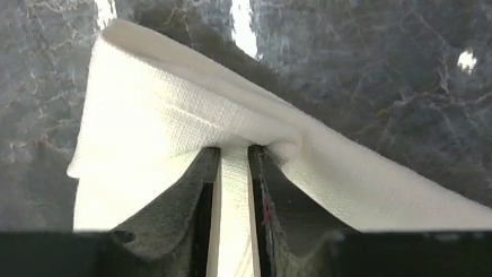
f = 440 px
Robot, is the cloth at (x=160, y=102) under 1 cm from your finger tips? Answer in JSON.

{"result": false}

